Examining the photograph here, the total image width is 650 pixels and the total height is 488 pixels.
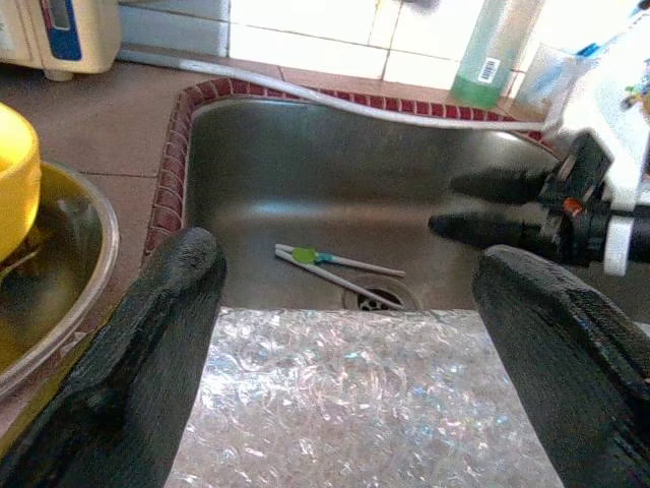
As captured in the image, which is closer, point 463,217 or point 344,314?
point 344,314

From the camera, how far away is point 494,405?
0.494 ft

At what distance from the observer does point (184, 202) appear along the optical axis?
0.256 m

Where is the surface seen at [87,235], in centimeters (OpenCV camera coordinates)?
(-10.6, -0.4, 17.7)

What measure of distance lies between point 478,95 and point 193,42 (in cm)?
33.9

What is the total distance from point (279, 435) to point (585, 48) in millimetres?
567

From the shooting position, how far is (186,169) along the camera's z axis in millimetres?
288

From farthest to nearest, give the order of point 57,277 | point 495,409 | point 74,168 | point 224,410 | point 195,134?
point 195,134
point 74,168
point 57,277
point 495,409
point 224,410

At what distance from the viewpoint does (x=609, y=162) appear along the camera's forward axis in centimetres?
22.6

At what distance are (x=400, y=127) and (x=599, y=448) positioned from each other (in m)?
0.427

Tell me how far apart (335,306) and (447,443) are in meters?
0.279

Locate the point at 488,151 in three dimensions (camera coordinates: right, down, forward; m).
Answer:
(0.195, -0.113, 0.499)

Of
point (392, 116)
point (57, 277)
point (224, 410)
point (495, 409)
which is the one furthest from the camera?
point (392, 116)

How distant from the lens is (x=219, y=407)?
127mm

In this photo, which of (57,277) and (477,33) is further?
(477,33)

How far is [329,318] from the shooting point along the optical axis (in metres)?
0.154

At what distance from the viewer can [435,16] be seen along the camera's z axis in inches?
19.31

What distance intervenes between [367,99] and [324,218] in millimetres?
143

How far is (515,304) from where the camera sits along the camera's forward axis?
8.6cm

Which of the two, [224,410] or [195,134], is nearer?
[224,410]

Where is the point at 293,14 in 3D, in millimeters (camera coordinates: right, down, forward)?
(-41, -254, 449)

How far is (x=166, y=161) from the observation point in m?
0.267

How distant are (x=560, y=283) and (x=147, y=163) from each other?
25.2cm
